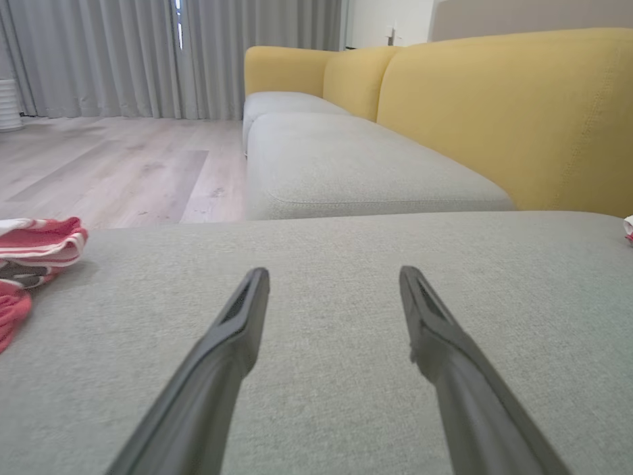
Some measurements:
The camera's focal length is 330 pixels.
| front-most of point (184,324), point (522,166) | Point (184,324). |
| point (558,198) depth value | 67.0 cm. |
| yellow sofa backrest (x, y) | (534,115) |
